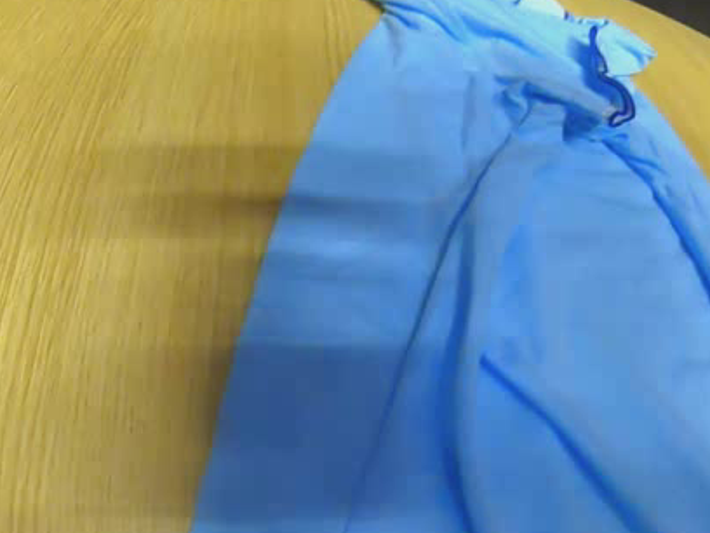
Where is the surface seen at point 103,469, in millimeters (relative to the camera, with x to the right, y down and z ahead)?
(-83, 73, 158)

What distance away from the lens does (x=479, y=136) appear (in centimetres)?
28.5

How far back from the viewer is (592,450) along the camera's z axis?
0.196 meters

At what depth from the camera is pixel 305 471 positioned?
17.2 centimetres

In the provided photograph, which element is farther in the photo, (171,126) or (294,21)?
(294,21)

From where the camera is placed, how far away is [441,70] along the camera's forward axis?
31.2 centimetres

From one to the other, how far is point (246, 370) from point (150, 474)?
53mm

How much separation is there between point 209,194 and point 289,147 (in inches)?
1.93

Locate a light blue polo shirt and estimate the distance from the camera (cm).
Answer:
(512,443), 19.2 cm

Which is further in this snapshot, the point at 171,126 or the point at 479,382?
the point at 171,126

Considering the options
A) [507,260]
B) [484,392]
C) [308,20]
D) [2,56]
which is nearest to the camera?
[484,392]

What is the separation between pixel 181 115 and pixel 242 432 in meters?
0.176

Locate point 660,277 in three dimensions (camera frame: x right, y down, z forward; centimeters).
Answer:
(15.9, -0.5, 26.3)

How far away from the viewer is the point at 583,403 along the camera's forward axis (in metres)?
0.207

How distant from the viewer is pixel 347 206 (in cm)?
24.1

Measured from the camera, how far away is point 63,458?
15.7cm

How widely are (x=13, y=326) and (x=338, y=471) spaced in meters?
0.135

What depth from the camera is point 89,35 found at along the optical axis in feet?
0.965
